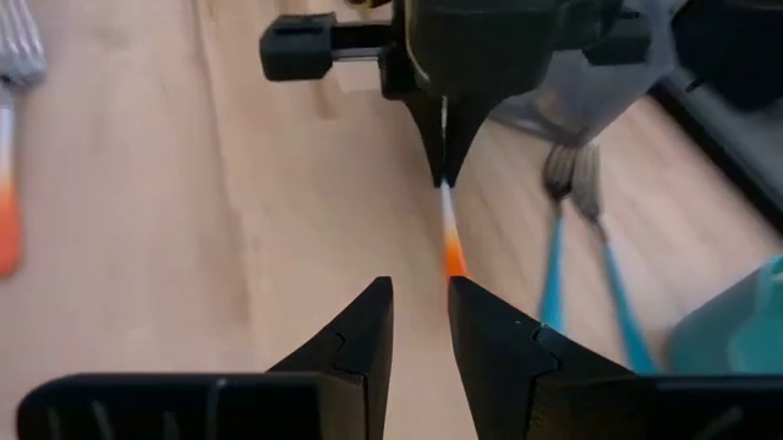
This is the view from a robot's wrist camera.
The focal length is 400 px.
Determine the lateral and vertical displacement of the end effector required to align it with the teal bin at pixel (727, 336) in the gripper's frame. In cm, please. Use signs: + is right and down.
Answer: (15.0, 6.1)
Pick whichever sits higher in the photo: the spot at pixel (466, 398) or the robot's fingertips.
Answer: the robot's fingertips
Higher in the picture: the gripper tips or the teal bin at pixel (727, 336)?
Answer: the gripper tips
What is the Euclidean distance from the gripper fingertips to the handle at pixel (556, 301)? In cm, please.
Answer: 16.2
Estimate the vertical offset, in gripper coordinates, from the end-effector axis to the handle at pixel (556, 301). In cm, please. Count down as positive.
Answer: 7.3
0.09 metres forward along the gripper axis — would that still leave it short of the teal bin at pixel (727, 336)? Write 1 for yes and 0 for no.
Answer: 0
